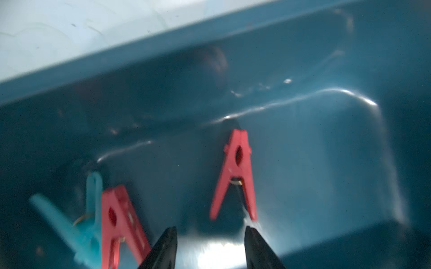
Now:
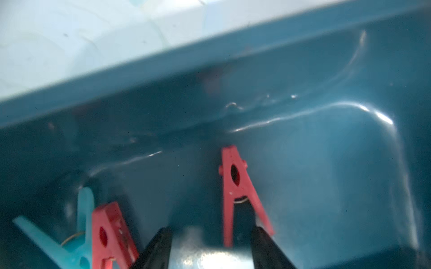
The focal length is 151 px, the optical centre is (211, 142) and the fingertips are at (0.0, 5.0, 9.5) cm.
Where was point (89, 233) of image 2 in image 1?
[99, 214]
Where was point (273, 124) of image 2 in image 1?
[269, 109]
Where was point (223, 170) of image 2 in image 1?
[229, 149]
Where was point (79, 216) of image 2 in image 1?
[88, 198]
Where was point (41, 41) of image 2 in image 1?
[50, 31]
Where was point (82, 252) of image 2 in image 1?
[93, 233]
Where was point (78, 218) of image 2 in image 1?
[87, 200]
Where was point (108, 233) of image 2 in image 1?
[117, 214]
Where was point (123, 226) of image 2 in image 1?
[131, 209]
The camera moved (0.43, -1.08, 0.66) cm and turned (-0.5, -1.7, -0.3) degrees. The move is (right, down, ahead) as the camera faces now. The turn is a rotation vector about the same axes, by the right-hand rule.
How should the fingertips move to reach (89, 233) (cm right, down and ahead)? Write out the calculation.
Match in image 1: (99, 214)
Lens distortion: small
With the camera's turn undone = (99, 214) rotated by (0.5, 1.7, 0.3) degrees = (106, 210)
Shift in y = 210 - 233 = -23 px
Pixels from centre = 210 - 142 = 68 px
Depth = (focal length · move down - pixels from centre · move ahead) / shift = (151 · (-1.08) - 68 · 0.66) / (-23) = (-163.08 - 44.88) / (-23) = -207.96 / (-23) = 9.0 cm
Right of the camera ≈ -7.3 cm
Down from the camera ≈ 5.1 cm
Offset = (right, down, depth) - fingertips = (-7.3, 5.1, 9.0) - (0.0, 5.0, 9.5) = (-7.3, 0.1, -0.5) cm
Between the fingers? no
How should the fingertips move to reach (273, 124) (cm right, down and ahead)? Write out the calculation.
Match in image 1: (269, 109)
Lens distortion: small
With the camera's turn undone = (269, 109) rotated by (0.5, 1.7, 0.3) degrees = (275, 108)
Shift in y = 108 - 124 = -16 px
Pixels from centre = 108 - 142 = -34 px
Depth = (focal length · move down - pixels from centre · move ahead) / shift = (151 · (-1.08) - (-34) · 0.66) / (-16) = (-163.08 - (-22.44)) / (-16) = -140.64 / (-16) = 8.8 cm
Right of the camera = (x - centre x) · depth / focal length = (273 - 211) · 8.8 / 151 = 3.6 cm
Down from the camera = (y - centre y) · depth / focal length = (124 - 142) · 8.8 / 151 = -1.0 cm
Offset = (right, down, depth) - fingertips = (3.6, -1.0, 8.8) - (0.0, 5.0, 9.5) = (3.6, -6.0, -0.7) cm
Between the fingers? no
